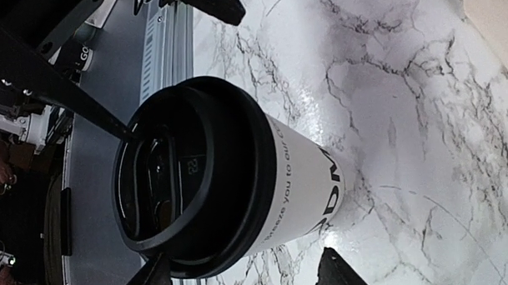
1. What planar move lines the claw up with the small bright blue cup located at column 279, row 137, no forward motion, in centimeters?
Not in this picture
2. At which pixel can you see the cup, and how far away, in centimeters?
column 299, row 190, 11.6 cm
